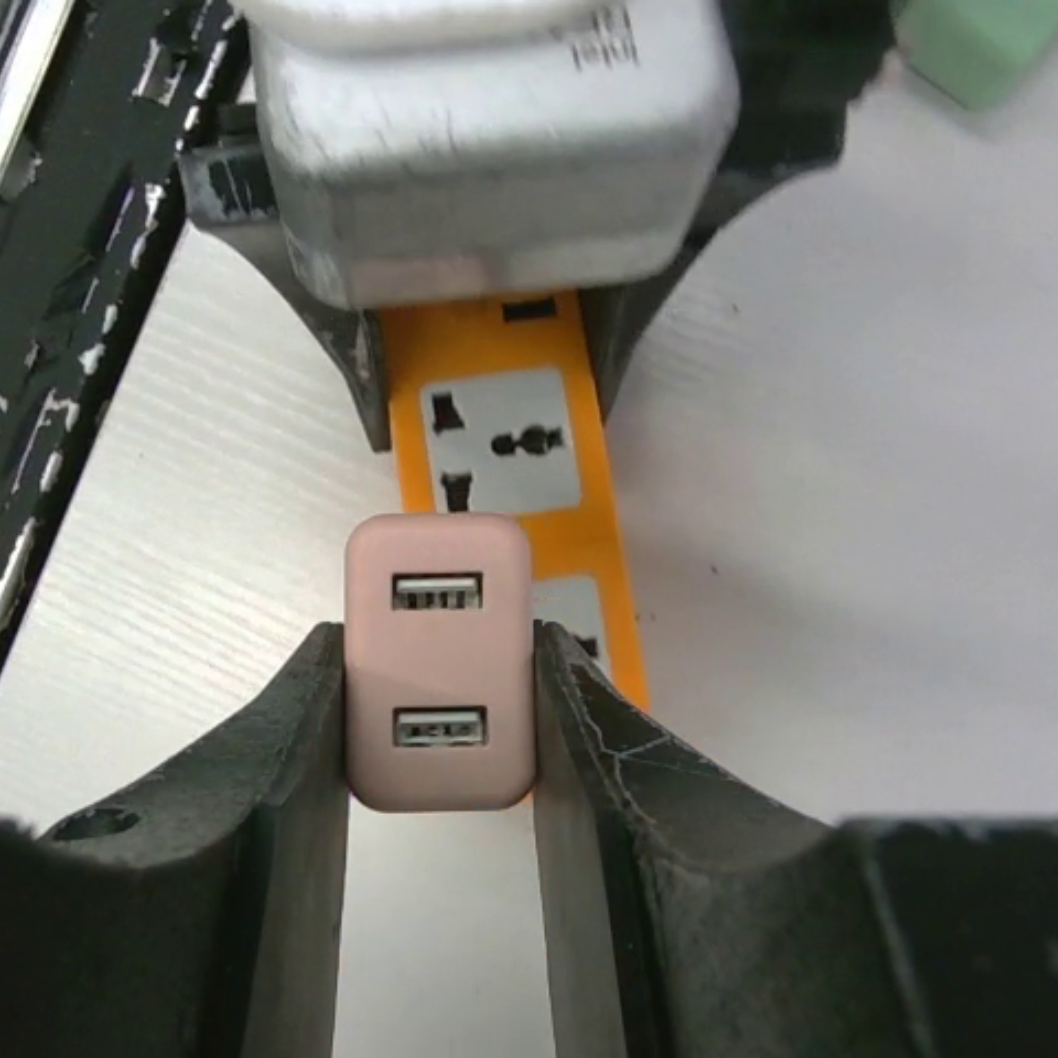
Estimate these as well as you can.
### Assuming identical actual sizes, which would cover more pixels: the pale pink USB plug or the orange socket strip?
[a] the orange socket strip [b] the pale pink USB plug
b

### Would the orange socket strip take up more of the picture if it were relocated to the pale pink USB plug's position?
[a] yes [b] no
a

